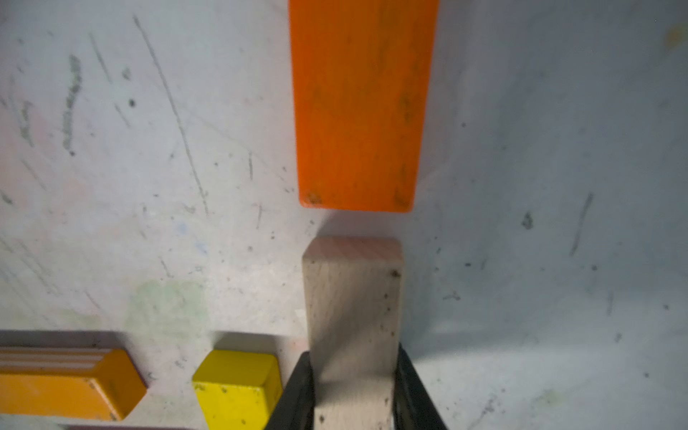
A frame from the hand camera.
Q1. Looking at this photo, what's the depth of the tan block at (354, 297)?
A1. 2.7 in

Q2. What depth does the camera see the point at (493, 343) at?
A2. 3.5 in

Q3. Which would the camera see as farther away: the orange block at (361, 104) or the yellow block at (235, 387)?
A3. The yellow block

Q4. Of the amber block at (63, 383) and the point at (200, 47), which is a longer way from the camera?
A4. The amber block at (63, 383)

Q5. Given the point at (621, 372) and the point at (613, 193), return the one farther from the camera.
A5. The point at (621, 372)

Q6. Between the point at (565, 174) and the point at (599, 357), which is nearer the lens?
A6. The point at (565, 174)

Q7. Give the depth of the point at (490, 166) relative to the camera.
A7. 2.6 in

